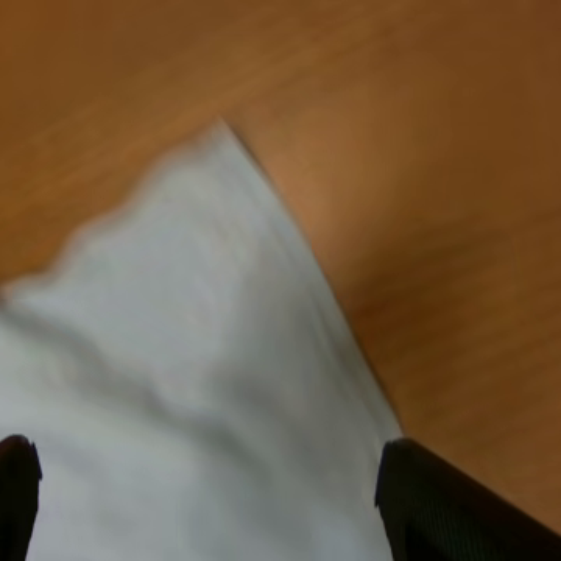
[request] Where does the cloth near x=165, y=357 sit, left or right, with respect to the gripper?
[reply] left
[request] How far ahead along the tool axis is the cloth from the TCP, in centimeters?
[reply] 12.5 cm
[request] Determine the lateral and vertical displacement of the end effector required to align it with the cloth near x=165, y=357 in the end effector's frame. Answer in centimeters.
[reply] left 2.0 cm; down 5.9 cm
